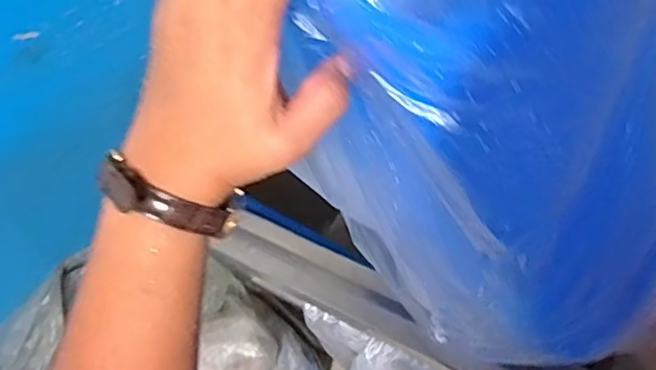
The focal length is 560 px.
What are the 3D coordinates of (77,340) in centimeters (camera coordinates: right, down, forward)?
(-11.1, 7.0, 29.3)

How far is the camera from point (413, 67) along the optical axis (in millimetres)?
258

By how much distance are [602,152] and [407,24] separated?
125 millimetres

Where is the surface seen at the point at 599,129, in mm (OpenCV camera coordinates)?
(140, -28, 270)

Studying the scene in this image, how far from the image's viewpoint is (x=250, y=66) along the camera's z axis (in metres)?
0.239

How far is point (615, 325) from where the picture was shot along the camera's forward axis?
14.81 inches

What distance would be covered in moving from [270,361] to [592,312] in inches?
27.80

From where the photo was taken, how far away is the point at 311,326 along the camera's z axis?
1024 millimetres

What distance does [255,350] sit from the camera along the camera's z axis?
970 millimetres

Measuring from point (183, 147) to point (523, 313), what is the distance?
0.238m

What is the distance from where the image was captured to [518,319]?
37.4 cm

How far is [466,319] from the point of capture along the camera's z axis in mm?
414

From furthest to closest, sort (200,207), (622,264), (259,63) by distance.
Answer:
(622,264)
(200,207)
(259,63)

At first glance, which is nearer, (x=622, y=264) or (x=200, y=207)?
(x=200, y=207)

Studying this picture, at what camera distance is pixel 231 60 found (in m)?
0.236

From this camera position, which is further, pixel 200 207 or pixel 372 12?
pixel 200 207

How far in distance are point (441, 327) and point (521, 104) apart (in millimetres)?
232

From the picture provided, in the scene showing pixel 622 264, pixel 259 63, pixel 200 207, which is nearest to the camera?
pixel 259 63

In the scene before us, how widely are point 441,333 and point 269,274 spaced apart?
0.998 feet

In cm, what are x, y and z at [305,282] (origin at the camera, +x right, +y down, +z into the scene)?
(-2.1, 11.3, 69.8)

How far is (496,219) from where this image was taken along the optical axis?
11.09 inches

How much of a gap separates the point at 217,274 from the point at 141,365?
0.780m
